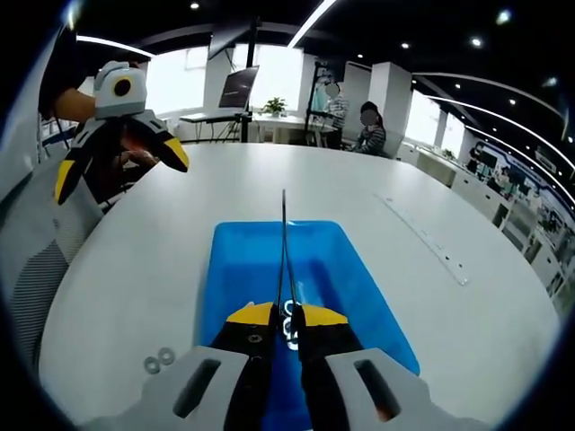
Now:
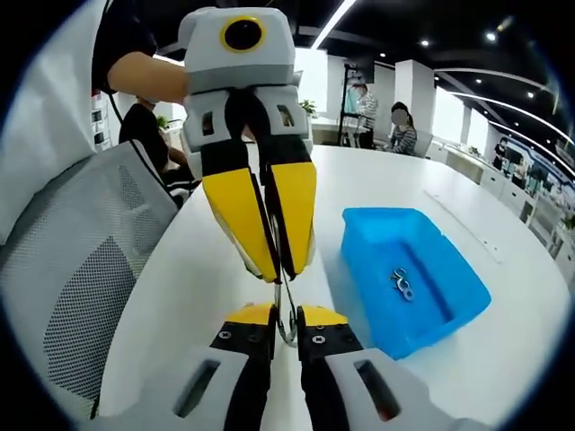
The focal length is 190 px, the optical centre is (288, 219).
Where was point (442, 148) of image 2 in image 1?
[414, 150]
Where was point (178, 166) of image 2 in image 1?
[136, 165]
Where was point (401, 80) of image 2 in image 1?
[376, 81]
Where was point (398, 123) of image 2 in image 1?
[367, 123]
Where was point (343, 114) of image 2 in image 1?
[309, 112]
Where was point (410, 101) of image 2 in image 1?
[383, 102]
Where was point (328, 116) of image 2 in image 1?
[298, 114]
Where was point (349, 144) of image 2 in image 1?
[315, 143]
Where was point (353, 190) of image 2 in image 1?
[280, 194]
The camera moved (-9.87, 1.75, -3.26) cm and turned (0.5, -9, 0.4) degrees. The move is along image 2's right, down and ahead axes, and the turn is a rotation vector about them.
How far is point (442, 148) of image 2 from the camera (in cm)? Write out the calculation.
Same point in image 1: (414, 150)
Lens distortion: too large to triangulate
Depth ~ 213.5 cm
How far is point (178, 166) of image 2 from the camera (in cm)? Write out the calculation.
Same point in image 1: (136, 165)
Lens distortion: too large to triangulate
Depth ~ 87.1 cm
